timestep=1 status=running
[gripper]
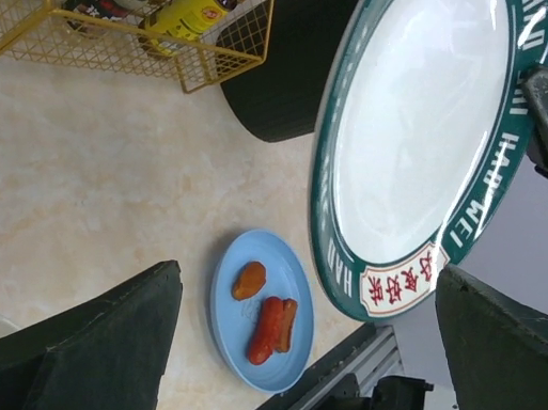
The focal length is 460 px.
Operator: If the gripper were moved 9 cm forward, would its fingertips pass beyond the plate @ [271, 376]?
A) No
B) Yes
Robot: A) No
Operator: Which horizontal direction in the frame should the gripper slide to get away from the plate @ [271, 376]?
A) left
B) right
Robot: B) right
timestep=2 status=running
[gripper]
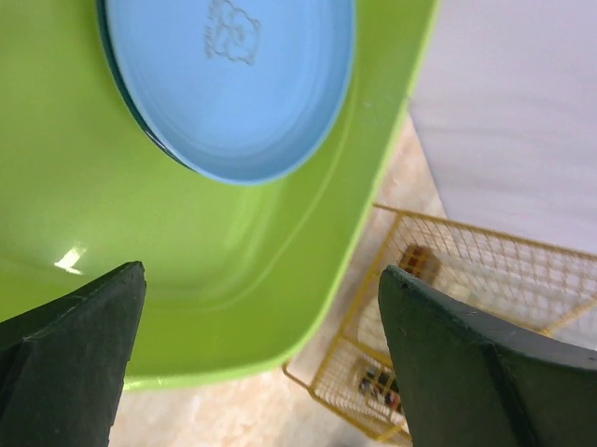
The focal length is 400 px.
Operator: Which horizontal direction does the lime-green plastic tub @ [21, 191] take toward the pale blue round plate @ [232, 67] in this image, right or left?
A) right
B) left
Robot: A) right
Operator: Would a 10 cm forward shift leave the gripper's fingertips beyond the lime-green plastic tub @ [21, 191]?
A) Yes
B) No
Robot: A) Yes
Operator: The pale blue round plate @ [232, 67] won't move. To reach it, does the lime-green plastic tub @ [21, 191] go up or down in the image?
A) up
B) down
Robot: A) up
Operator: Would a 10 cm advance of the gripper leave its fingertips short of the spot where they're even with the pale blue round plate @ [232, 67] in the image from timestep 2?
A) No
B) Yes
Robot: B) Yes
